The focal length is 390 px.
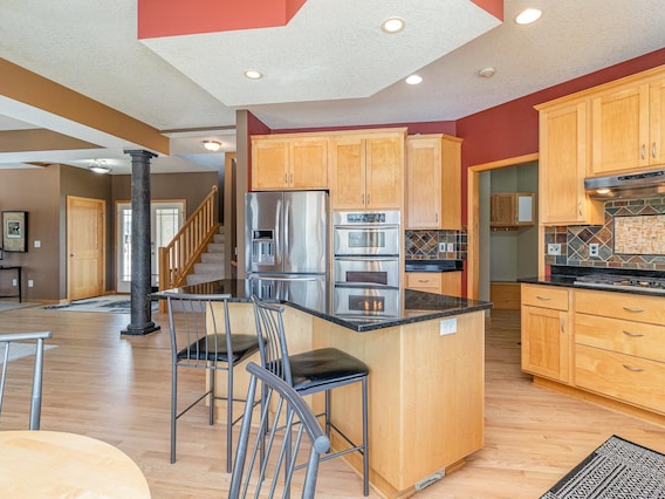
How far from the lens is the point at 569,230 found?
3.44m

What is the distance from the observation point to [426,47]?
2293 millimetres

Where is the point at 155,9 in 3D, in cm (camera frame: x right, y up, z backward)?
(-96, 130, -214)

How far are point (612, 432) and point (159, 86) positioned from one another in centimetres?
448

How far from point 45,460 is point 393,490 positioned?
145cm

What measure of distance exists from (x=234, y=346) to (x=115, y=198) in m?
8.14

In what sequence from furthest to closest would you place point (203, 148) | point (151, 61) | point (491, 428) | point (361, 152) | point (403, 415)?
point (203, 148), point (361, 152), point (151, 61), point (491, 428), point (403, 415)

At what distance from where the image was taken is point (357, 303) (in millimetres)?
1999

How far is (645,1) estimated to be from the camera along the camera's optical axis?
7.71 feet

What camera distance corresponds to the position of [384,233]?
14.1 ft

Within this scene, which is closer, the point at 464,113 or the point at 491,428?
the point at 491,428

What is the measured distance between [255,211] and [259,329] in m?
2.61

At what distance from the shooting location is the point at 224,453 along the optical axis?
2.25 meters

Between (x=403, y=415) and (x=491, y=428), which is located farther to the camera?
(x=491, y=428)

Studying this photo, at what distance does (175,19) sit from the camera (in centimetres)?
212

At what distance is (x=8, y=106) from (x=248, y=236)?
2332mm

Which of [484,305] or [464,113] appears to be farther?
[464,113]

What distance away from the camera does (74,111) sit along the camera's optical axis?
384 cm

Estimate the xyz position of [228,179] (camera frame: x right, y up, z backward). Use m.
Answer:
(-1.89, 1.28, -7.19)

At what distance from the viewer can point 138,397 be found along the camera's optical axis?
3.07 metres

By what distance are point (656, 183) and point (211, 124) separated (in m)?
4.55

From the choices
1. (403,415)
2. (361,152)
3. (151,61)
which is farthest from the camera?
(361,152)

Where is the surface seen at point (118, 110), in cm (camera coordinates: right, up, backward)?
(-238, 155, -440)
